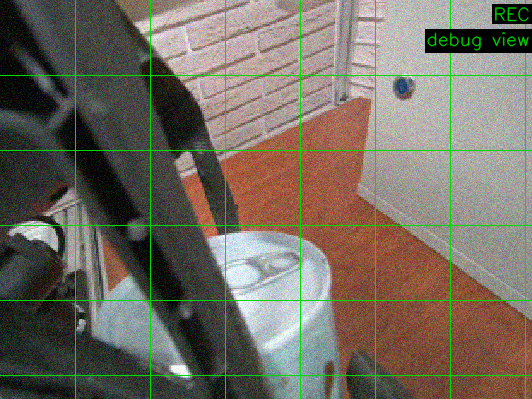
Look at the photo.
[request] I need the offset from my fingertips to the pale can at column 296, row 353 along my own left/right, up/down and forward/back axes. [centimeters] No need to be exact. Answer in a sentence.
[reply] The TCP reaches the pale can at column 296, row 353 after a tool-frame translation of 2 centimetres right, 4 centimetres up and 2 centimetres back.
